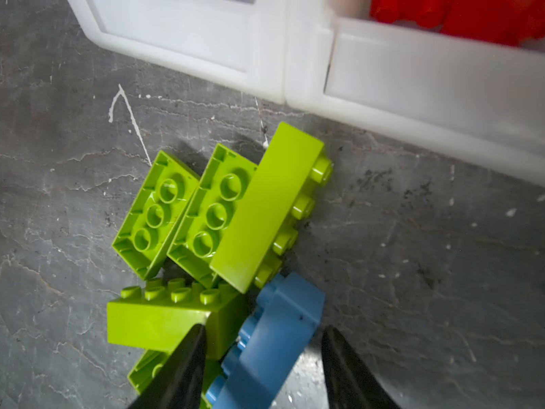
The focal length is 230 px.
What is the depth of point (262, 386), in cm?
8.8
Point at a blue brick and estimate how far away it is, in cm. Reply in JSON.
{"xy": [285, 307], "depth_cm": 8.6}
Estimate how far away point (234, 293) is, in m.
0.112
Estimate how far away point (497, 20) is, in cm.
7.1
